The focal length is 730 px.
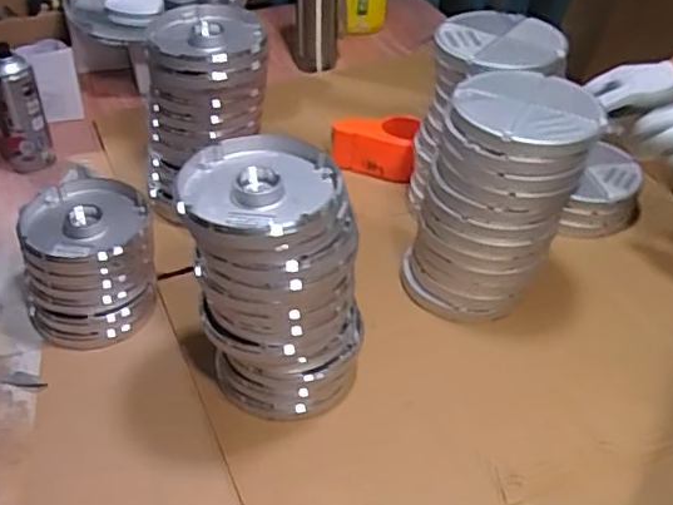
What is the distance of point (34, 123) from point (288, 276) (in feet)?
1.722

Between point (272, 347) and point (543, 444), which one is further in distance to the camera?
point (543, 444)

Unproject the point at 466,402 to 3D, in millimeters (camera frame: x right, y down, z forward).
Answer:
(128, 149, 730)

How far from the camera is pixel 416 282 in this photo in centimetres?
80.7

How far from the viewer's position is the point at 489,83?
2.362ft

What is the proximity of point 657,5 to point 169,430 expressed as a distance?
147.2 centimetres

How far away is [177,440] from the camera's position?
2.184 feet

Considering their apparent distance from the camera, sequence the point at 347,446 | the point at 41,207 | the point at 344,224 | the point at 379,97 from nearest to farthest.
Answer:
the point at 344,224, the point at 347,446, the point at 41,207, the point at 379,97

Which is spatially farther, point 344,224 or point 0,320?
point 0,320

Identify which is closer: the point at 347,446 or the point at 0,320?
the point at 347,446

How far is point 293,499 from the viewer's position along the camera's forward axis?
645mm

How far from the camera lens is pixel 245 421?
2.220 feet

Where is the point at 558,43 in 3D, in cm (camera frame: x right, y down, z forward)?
(22.9, -21.7, 78.1)

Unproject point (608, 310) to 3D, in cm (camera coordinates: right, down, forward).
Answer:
(28.4, 6.1, 78.9)

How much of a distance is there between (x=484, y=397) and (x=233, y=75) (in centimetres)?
41.8

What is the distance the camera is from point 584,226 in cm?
87.8

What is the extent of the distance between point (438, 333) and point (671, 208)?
363 millimetres

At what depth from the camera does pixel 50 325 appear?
28.68 inches

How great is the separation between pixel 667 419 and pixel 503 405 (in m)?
0.144

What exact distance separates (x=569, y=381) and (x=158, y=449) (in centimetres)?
40.4

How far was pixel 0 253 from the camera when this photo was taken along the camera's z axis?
2.772 feet

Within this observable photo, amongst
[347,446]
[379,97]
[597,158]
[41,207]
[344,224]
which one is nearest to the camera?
[344,224]

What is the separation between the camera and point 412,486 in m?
0.663
